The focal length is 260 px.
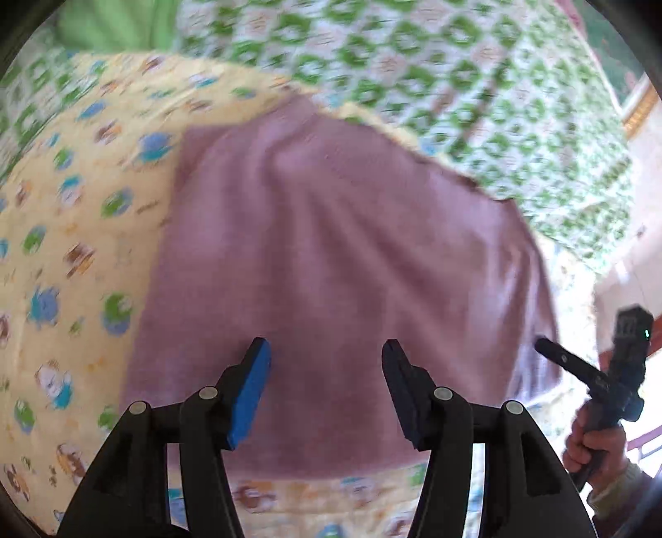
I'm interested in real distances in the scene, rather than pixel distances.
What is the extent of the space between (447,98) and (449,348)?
0.32m

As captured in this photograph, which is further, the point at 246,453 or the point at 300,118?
the point at 300,118

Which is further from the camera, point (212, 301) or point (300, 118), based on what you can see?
point (300, 118)

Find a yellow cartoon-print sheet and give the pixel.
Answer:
(83,231)

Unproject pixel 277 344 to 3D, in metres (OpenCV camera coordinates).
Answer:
(-0.027, 0.040, 0.138)

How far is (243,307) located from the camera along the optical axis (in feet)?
0.47

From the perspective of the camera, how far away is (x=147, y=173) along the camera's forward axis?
153 millimetres

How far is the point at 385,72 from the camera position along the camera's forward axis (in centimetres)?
24.3

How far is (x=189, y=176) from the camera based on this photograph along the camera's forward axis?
0.538 feet

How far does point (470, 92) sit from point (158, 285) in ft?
1.33

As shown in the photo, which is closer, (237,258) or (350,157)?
(237,258)

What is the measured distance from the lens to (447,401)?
0.221 feet

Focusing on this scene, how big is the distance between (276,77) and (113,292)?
0.29 meters

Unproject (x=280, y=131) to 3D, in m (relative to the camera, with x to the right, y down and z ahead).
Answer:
(-0.040, -0.123, 0.195)

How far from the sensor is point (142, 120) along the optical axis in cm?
15.3

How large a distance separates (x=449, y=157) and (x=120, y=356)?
1.435 ft

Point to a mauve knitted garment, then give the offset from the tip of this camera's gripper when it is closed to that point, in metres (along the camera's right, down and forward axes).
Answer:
(331, 248), offset (0.004, -0.052, 0.043)

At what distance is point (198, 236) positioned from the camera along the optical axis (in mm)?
150

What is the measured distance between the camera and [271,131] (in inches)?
7.55
